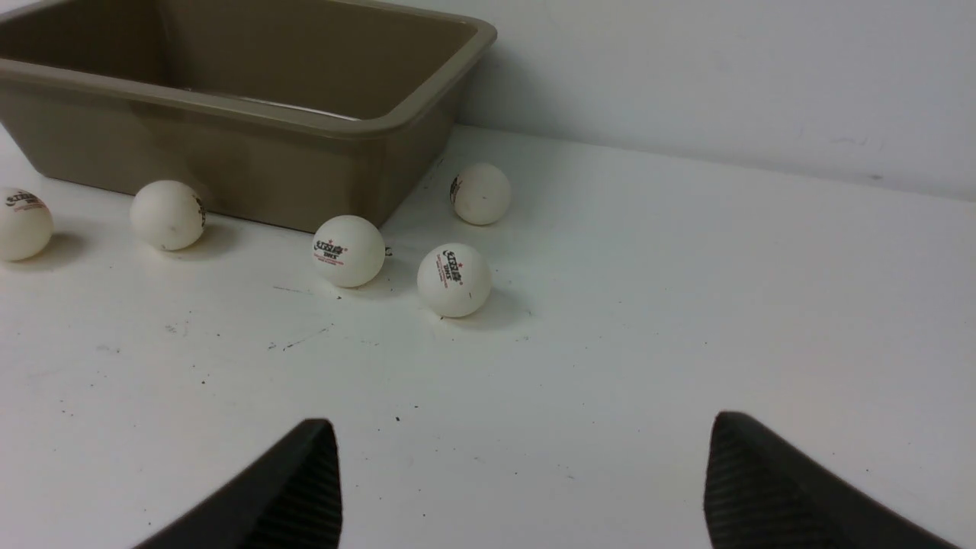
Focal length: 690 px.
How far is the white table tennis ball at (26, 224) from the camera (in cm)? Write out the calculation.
Real size: about 3.7 cm
Endpoints: (26, 191), (26, 258)
Size in pixels = 258 - 191 = 67 px
Depth = focal length * real size / size in pixels = 690 * 3.7 / 67 = 38.1 cm
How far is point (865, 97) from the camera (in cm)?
53.1
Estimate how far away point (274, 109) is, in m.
0.369
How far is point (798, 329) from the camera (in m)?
0.398
